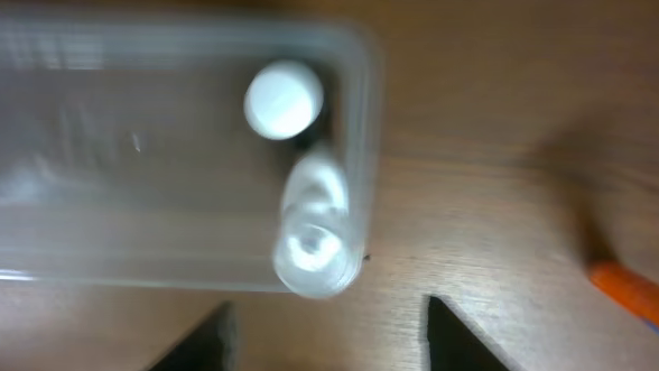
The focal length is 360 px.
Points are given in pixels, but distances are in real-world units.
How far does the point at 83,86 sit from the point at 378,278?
0.275 metres

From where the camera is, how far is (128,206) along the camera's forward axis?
288 millimetres

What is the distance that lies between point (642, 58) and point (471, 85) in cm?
12.4

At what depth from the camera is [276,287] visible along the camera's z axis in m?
0.306

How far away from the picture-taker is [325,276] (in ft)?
0.640

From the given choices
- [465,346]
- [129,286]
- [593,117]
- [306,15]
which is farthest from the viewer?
[129,286]

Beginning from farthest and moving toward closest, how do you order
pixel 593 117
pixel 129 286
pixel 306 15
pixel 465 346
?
pixel 129 286, pixel 593 117, pixel 306 15, pixel 465 346

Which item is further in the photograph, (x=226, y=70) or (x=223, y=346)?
(x=226, y=70)

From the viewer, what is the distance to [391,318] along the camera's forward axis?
31.4 cm

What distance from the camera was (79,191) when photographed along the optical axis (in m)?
0.284

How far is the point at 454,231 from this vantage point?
0.297 meters

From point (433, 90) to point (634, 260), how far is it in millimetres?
222

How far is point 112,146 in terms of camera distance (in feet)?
0.904

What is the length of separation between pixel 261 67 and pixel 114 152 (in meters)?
0.133

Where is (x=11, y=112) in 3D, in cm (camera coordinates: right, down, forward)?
(-24.5, -5.6, 26.9)

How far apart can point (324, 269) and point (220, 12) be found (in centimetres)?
19.5

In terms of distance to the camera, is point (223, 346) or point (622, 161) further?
point (622, 161)

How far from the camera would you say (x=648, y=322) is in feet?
0.821

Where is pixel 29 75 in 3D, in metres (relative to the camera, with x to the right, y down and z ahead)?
(-0.226, -0.083, 0.263)

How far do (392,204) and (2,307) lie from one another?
13.81 inches

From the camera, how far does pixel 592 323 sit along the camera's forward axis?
12.53 inches

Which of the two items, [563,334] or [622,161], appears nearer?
[622,161]

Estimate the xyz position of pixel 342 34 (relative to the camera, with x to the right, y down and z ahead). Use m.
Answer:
(0.009, -0.109, 0.262)
